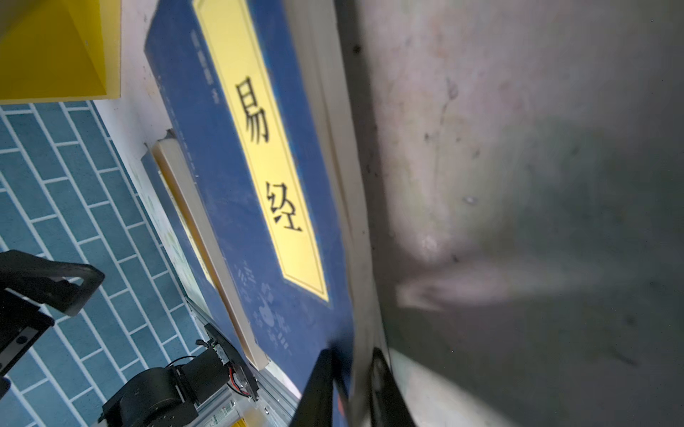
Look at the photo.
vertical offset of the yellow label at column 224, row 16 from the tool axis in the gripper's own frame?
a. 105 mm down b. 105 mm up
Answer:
b. 105 mm up
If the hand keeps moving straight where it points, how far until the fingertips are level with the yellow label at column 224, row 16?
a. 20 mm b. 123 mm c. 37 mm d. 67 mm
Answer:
a. 20 mm
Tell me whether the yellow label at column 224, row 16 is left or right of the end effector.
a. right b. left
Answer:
b. left
